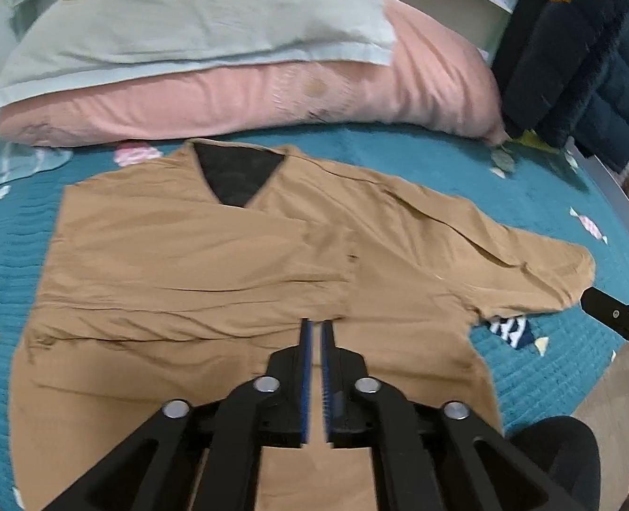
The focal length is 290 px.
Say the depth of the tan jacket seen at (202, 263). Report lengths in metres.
0.271 metres
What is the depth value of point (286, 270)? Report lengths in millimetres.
281 millimetres
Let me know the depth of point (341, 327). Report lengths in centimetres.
25.2 centimetres
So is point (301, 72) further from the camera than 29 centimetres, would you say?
yes
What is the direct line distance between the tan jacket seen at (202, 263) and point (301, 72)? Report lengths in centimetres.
31.3 centimetres
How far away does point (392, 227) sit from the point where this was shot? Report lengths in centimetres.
33.3 centimetres
